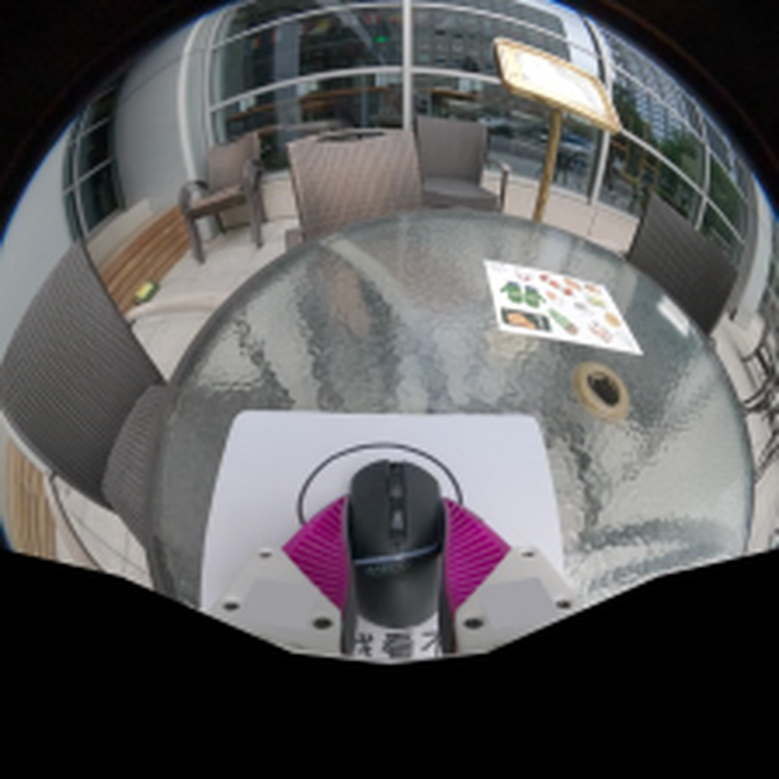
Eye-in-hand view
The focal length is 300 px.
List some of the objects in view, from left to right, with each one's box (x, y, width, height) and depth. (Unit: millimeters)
1. green object: [136, 282, 24, 21], 1689 mm
2. brown wicker chair: [177, 132, 91, 129], 1836 mm
3. white mouse pad: [202, 410, 361, 202], 223 mm
4. brown wicker chair: [289, 129, 132, 118], 913 mm
5. brown wicker chair: [417, 115, 94, 97], 1684 mm
6. paper with vegetable pictures: [483, 261, 160, 94], 348 mm
7. green object: [501, 282, 21, 21], 360 mm

